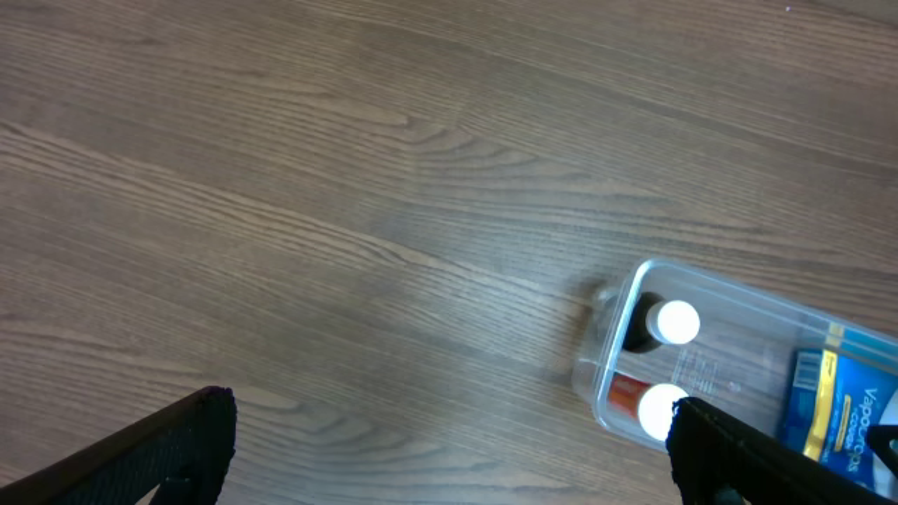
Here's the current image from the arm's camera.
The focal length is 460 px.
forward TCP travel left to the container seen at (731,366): 26.6cm
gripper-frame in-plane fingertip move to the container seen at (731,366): right by 26.4cm, down by 21.2cm
